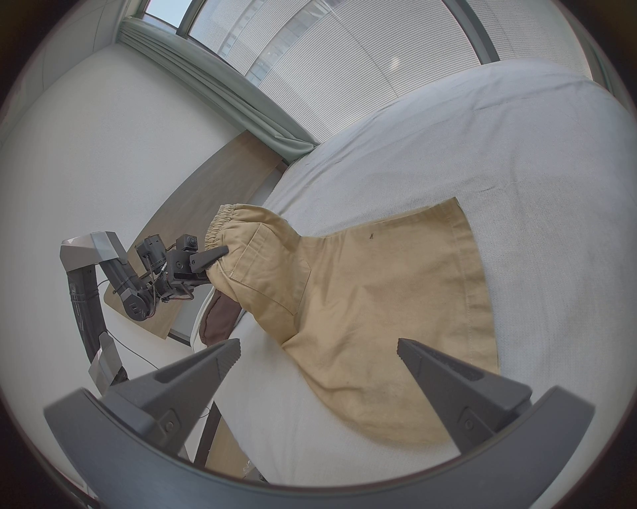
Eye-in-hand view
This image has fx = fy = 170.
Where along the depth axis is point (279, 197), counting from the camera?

84.5 centimetres.

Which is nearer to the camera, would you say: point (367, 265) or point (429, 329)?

Point (429, 329).

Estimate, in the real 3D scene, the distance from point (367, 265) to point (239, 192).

109.5 centimetres.

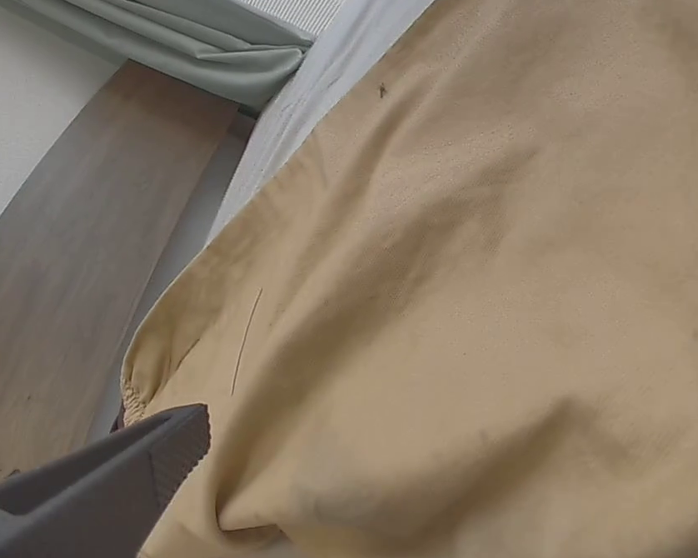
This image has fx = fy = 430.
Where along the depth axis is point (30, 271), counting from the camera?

87.7 centimetres.

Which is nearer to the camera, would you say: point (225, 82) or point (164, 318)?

Point (164, 318).

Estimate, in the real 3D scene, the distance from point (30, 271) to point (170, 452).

104.3 centimetres.

